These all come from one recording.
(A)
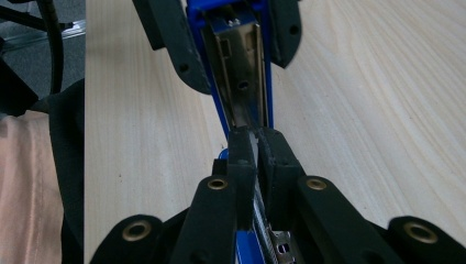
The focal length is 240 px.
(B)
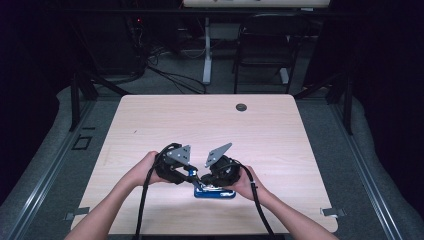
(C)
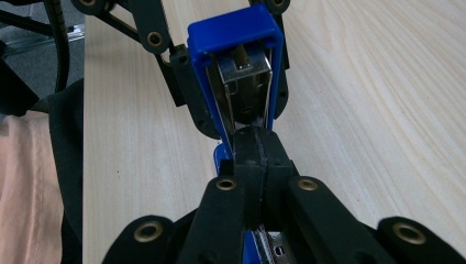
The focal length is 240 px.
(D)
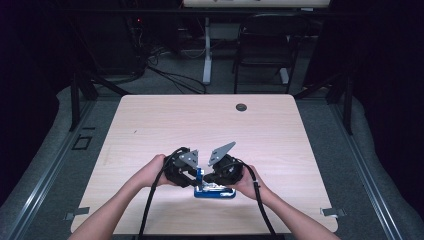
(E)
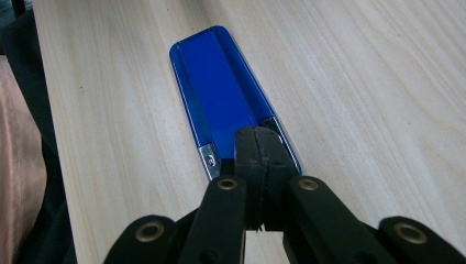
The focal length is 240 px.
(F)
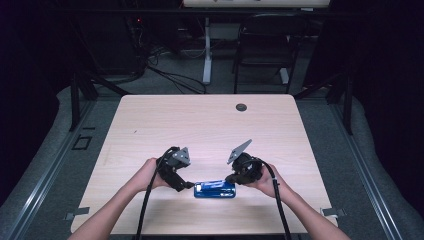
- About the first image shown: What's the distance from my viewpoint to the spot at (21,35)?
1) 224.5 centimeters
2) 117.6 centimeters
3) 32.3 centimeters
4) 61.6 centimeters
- 2) 117.6 centimeters
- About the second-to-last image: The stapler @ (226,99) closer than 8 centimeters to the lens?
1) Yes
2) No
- 2) No
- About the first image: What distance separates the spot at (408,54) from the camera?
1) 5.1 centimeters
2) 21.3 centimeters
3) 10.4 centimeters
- 2) 21.3 centimeters
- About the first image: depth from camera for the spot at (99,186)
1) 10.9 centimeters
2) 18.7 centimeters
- 2) 18.7 centimeters
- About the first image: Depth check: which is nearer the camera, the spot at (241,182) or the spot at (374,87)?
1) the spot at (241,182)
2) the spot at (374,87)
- 1) the spot at (241,182)
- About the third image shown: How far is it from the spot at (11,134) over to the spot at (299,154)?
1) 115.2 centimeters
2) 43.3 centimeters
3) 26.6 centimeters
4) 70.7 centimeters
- 3) 26.6 centimeters
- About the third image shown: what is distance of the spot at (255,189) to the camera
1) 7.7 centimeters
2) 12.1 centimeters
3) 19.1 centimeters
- 1) 7.7 centimeters
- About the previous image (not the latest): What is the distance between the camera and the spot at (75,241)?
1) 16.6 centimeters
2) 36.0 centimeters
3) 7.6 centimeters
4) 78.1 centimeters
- 1) 16.6 centimeters
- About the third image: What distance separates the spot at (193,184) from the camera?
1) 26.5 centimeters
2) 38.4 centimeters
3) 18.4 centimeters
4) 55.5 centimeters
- 3) 18.4 centimeters
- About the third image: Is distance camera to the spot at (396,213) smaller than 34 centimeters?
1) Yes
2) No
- 1) Yes
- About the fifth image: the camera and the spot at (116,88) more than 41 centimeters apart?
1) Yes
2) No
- 2) No
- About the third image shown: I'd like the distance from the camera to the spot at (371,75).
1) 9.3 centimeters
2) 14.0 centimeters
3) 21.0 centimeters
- 3) 21.0 centimeters
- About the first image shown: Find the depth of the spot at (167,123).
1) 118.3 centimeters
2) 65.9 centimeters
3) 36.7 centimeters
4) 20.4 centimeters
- 4) 20.4 centimeters
